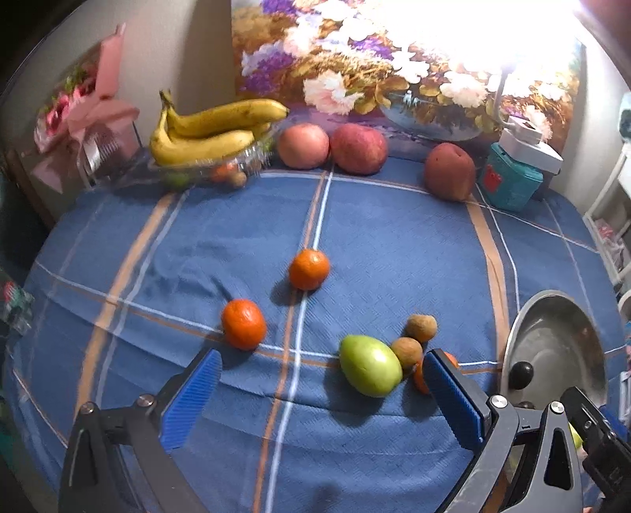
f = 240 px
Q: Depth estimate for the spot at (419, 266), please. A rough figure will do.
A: Roughly 9in.
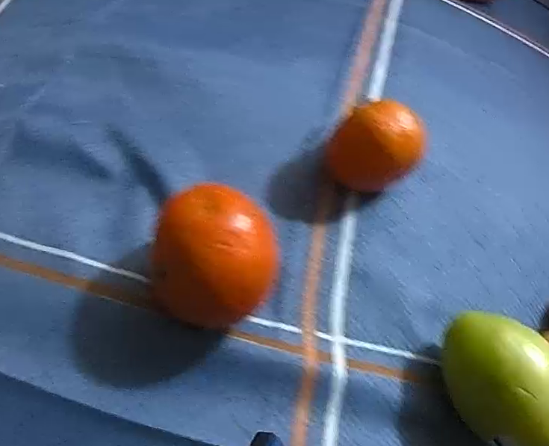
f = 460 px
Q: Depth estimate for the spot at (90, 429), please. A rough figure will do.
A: Roughly 5in.
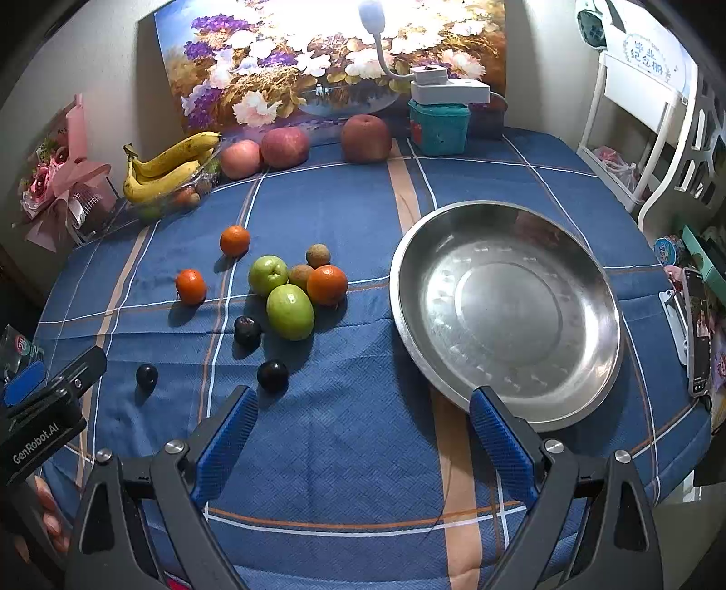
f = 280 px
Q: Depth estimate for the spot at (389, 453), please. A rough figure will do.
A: Roughly 7in.
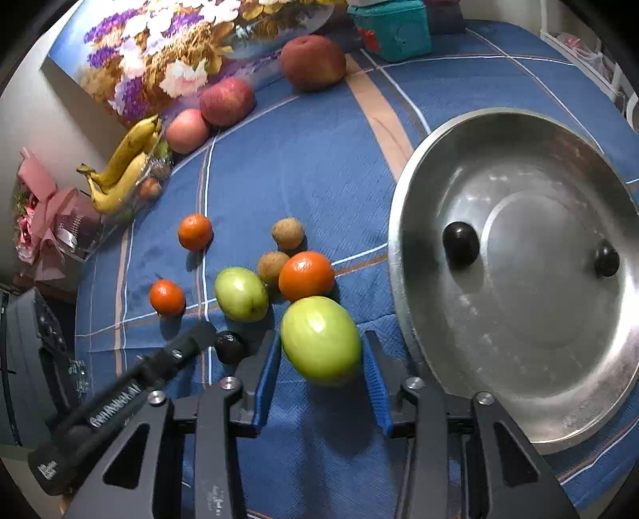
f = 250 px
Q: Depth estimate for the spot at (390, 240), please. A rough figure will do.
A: Roughly 5in.
